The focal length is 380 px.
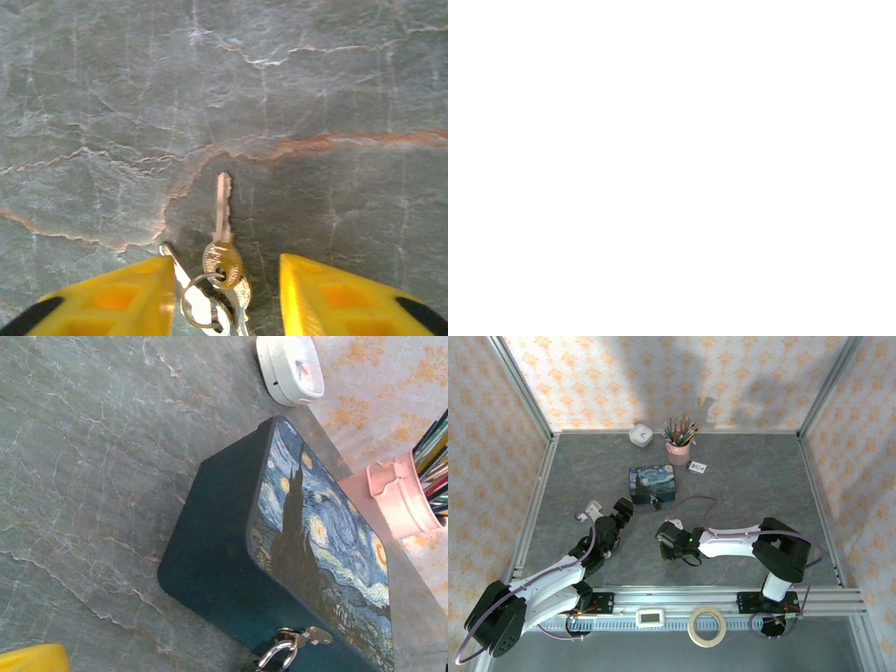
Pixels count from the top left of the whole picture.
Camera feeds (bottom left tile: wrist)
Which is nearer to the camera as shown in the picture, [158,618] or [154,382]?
[158,618]

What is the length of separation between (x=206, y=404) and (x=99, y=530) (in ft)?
0.559

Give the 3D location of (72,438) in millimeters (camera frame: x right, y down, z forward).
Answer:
(-86, -38, 225)

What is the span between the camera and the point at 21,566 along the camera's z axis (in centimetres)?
17.9

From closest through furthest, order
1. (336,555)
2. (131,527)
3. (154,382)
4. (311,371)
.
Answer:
(131,527) < (336,555) < (154,382) < (311,371)

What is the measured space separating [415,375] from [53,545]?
49.6 cm

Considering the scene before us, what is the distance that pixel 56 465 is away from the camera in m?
0.211

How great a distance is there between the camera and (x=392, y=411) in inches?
21.13

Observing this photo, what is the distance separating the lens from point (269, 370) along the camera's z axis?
43.5 cm

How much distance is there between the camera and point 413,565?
0.660 m

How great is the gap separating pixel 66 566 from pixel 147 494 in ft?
0.246

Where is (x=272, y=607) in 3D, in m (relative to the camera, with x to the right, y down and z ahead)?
(0.027, 0.059, 0.213)

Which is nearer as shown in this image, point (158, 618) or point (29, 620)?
point (29, 620)

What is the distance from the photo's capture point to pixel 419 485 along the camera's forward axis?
14.23 inches

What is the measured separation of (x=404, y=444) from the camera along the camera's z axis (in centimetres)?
56.2

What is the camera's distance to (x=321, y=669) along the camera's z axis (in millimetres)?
263
